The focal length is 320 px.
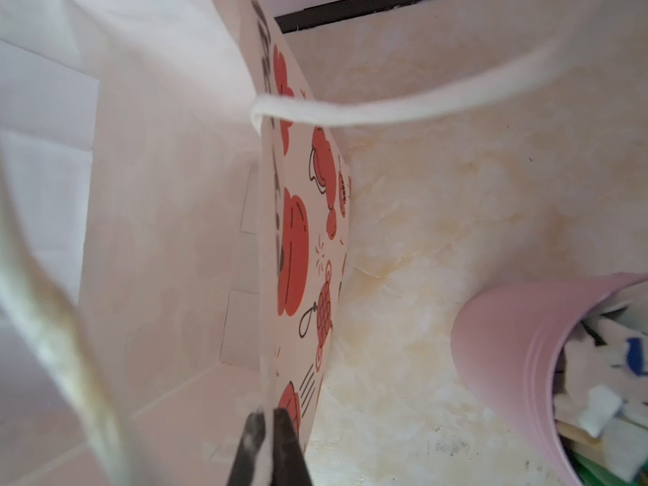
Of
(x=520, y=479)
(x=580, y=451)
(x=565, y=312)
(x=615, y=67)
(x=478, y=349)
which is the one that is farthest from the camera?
(x=615, y=67)

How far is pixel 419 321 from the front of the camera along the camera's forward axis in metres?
0.323

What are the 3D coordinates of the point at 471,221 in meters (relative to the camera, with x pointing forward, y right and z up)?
(0.329, 0.133, 0.019)

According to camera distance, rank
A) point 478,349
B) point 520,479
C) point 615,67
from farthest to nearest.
point 615,67 → point 520,479 → point 478,349

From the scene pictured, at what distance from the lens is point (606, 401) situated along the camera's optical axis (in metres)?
0.114

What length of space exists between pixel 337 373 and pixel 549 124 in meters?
0.289

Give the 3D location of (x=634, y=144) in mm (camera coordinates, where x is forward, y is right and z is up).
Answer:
(323, 255, 77)

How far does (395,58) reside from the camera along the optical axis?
1.174 ft

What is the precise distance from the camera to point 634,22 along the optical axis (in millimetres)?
336

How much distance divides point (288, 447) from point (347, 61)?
1.216 ft

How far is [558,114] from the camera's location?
33.3cm

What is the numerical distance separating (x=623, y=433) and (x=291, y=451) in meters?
0.102

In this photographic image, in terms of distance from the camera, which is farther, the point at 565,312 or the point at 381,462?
the point at 381,462

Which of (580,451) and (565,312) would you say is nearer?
(580,451)

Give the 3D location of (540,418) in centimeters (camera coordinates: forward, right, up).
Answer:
(16.8, 9.6, -7.5)

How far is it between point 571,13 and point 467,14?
0.280ft

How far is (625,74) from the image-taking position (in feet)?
1.085

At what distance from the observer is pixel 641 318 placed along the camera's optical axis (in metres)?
0.144

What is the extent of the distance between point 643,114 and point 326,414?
0.369 m

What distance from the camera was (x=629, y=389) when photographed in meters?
0.112

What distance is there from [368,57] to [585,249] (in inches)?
10.29

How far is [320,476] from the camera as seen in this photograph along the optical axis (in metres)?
0.314

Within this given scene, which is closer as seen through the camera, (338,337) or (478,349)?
(478,349)
